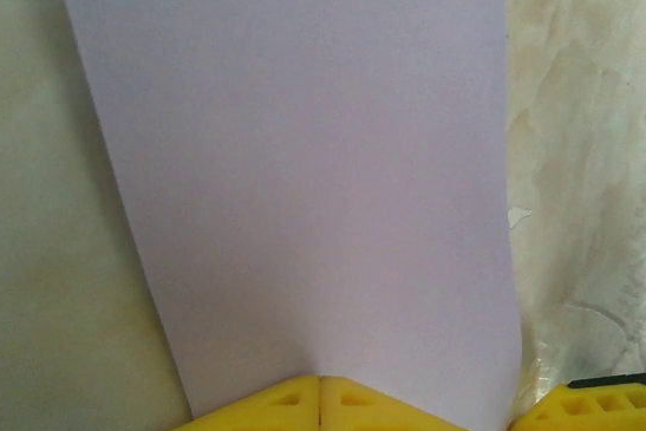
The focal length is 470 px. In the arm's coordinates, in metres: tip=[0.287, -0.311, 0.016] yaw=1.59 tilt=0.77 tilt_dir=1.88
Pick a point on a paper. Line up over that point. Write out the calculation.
Paper: at (301, 96)
Going straight down, the gripper lands at: (313, 396)
Gap right in the picture ~ -0.005 m
Gap up in the picture ~ 0.059 m
Picture right, in the arm's axes = (cos(yaw), sin(yaw)) = (cos(1.59), sin(1.59)) = (-0.019, 1.000)
Picture up, in the arm's axes = (-sin(yaw), cos(yaw)) = (-1.000, -0.019)
Move = gap right * picture right + gap up * picture up = -0.005 * (-0.019, 1.000) + 0.059 * (-1.000, -0.019) = (-0.059, -0.006) m
Target = tip + move = (0.287, -0.311) + (-0.059, -0.006) = (0.228, -0.317) m
Length of the move = sqrt((-0.059)**2 + (-0.006)**2) = 0.059 m
Lined up already (within 0.02 m)? 0.059 >= 0.02, so no
